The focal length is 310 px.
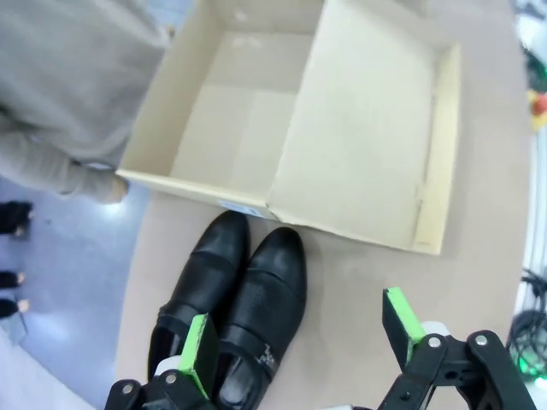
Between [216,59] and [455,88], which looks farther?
[216,59]

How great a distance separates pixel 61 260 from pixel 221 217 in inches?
70.69

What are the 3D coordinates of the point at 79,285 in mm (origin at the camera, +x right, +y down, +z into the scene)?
(-1173, 452, 1568)

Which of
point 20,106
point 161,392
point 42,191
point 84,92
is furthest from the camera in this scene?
point 42,191

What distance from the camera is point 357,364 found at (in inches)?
15.05

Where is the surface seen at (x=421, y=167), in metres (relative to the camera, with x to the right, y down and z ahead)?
(0.204, -0.059, 0.398)

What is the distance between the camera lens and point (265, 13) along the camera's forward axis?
0.45 metres

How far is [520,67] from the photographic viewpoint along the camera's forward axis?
387mm

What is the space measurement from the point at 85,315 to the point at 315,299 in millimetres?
1704

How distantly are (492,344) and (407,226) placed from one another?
1.075 feet

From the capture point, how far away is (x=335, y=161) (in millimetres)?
340

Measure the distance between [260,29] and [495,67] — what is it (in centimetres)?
42.6

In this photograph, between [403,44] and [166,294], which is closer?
[403,44]

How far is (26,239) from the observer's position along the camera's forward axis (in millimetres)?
1745

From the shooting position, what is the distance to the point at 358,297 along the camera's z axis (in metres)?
0.40

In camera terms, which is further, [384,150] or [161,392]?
[384,150]

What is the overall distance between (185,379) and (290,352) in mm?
356

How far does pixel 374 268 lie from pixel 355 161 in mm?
150

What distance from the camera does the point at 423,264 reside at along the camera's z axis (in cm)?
38.6

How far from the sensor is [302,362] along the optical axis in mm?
399

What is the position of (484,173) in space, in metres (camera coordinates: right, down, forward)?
(0.307, -0.054, 0.384)

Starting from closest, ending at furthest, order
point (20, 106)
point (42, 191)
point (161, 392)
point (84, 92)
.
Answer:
point (161, 392), point (20, 106), point (84, 92), point (42, 191)

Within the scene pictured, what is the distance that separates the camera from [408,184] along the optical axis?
15.16 inches
